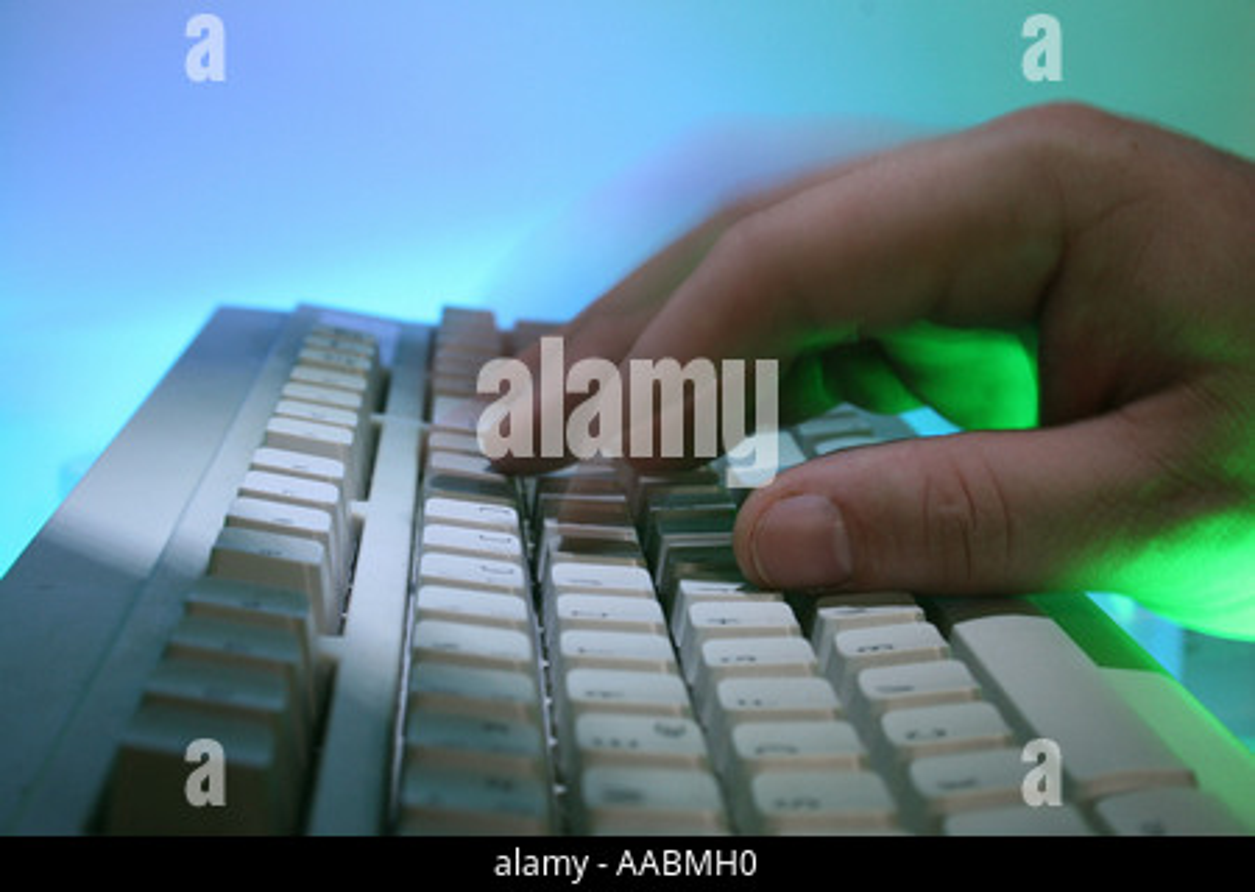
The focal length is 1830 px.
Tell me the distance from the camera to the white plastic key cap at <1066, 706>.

24.8cm

